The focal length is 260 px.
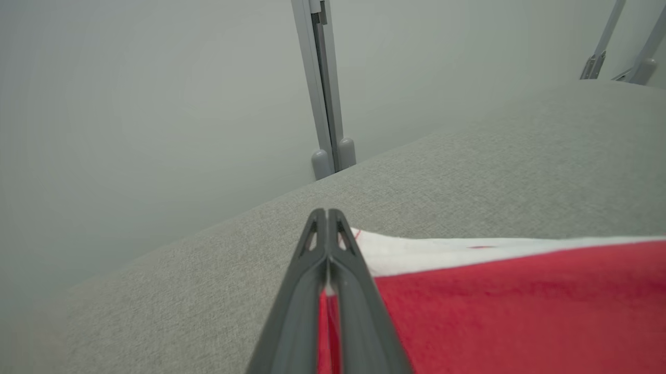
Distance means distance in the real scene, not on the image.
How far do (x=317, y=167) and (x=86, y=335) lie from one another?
0.464 meters

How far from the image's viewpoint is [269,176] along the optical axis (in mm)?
541

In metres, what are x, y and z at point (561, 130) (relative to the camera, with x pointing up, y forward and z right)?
(0.083, 0.296, 0.275)

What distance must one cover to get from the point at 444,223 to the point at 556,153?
0.171 m

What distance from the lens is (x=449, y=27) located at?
545 millimetres

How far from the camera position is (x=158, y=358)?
0.153 meters

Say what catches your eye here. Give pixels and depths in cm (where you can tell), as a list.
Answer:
- vertical metal post [325, 103]: 52.8 cm
- garment [520, 302]
- grey padded table [520, 165]: 25.1 cm

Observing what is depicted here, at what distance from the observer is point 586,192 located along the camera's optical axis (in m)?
0.211

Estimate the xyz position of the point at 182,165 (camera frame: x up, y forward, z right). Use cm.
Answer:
(5.9, 44.4, -26.5)

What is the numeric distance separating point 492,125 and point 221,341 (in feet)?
1.222

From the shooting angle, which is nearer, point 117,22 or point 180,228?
point 117,22

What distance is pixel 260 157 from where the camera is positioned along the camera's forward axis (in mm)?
509

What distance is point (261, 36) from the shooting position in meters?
0.400

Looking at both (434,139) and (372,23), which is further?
(372,23)

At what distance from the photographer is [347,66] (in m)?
0.502

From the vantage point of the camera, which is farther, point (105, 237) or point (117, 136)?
point (105, 237)

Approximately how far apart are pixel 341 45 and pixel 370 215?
394 mm

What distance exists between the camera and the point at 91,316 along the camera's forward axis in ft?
0.615
